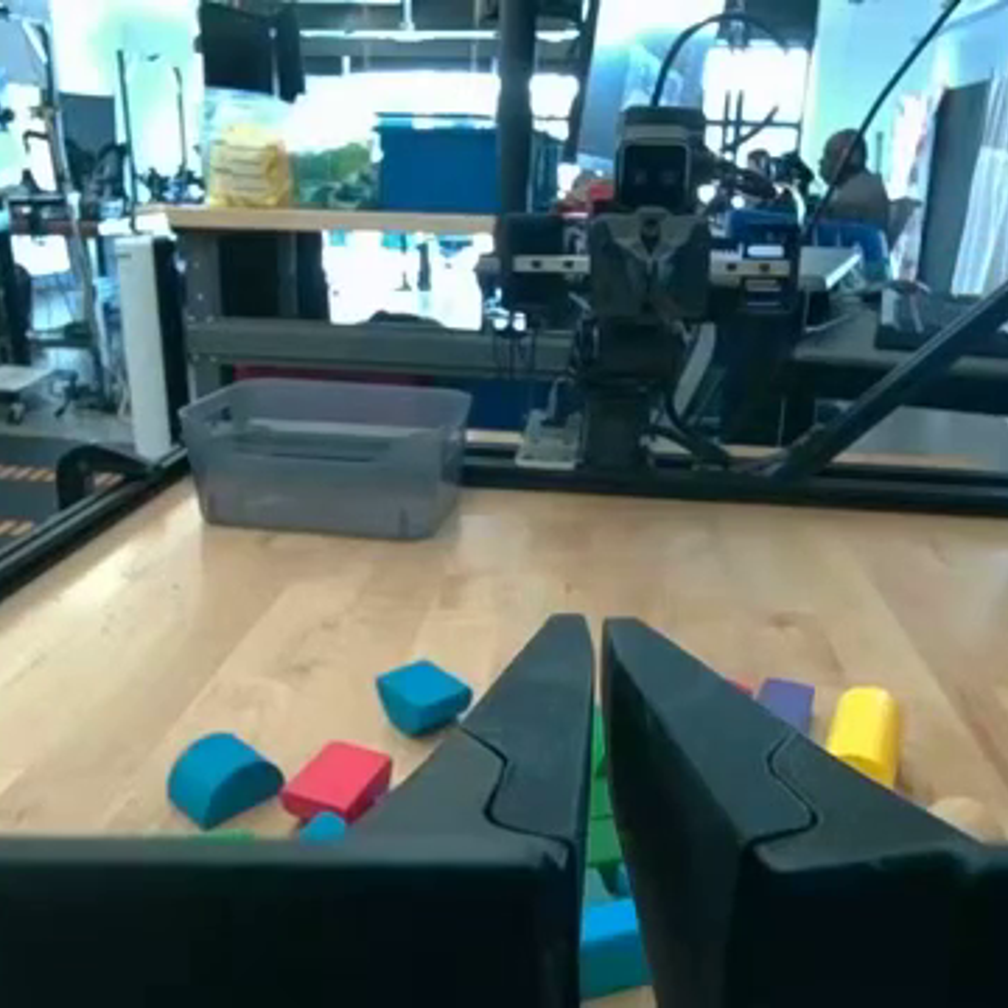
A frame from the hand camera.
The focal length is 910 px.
**Suppose the picture is mirrored top-to-bottom. Is the red cube near 343,782 then to the left or right of the light blue block near 617,970?**
left

**For an arm entering from the right edge of the camera's view, which of the blue half-round block near 225,779 or the light blue block near 617,970 is first in line?**
the light blue block

**To put the blue half-round block near 225,779 dead centre, is aiming the camera a bit more to the left the correct fix?**
yes

